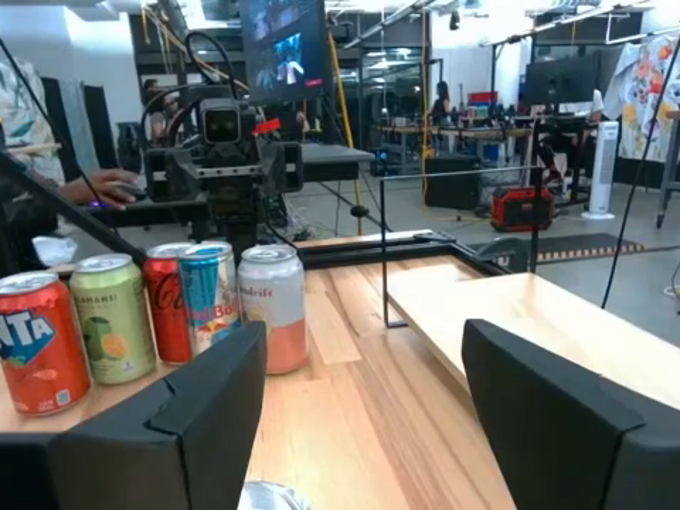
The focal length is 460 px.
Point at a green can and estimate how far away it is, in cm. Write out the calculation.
Position in the image: (108, 284)
Opposite edges: (99, 255), (130, 380)
Size in pixels = sqrt((130 - 99)^2 + (380 - 255)^2) = 129 px
True size ≈ 12.9 cm
Depth = focal length * true size / size in pixels = 460 * 12.9 / 129 = 46.0 cm
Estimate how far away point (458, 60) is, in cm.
512.2
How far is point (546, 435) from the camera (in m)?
0.07
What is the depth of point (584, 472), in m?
0.06
